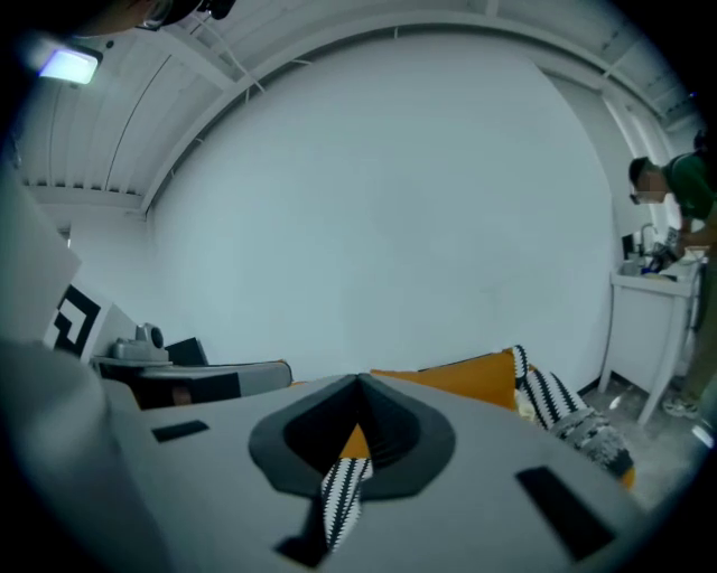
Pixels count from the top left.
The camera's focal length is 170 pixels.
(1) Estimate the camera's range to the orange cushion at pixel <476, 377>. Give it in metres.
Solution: ~0.450 m
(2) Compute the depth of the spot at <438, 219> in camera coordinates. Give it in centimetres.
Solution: ~58.5 cm
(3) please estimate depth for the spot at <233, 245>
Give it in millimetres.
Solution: ~852 mm
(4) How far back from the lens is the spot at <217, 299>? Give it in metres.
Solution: ~0.929 m
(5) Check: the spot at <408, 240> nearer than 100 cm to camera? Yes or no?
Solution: yes
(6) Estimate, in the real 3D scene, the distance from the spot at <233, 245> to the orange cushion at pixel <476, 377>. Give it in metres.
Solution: ~1.324 m
